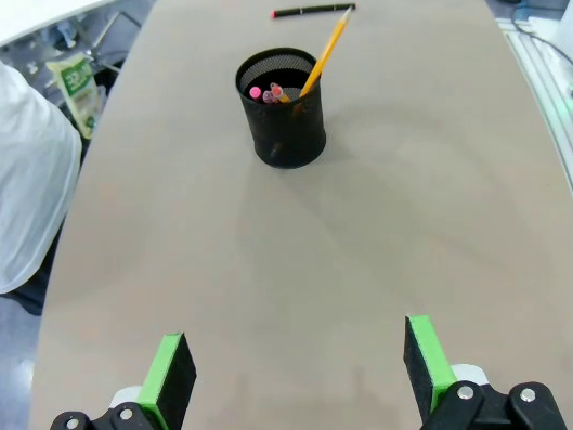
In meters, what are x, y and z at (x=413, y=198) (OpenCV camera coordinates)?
(0.129, -0.017, 0.388)

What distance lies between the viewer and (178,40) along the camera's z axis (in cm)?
57.6

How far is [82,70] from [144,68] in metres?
1.257

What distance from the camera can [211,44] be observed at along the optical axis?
555 millimetres

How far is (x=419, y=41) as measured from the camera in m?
0.502

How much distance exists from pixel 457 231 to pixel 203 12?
54.0cm

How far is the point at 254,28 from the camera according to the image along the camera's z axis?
56.0 centimetres

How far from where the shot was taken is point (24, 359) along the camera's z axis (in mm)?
1344

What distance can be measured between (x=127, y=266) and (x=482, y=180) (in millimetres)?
392

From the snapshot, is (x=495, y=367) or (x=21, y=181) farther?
(x=21, y=181)

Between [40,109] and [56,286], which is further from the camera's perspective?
[40,109]

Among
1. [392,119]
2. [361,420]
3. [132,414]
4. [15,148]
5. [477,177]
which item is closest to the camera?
[132,414]

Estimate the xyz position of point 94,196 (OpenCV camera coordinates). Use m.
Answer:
(-0.237, -0.024, 0.448)

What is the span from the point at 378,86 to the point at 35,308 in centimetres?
73.8

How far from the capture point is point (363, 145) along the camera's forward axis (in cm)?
42.7

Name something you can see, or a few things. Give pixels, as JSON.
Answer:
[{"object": "yellow-orange pencil", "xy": [326, 51]}, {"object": "black mesh pen holder", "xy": [281, 107]}]

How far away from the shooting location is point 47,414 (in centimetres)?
32.5

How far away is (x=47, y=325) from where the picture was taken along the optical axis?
1.228 feet
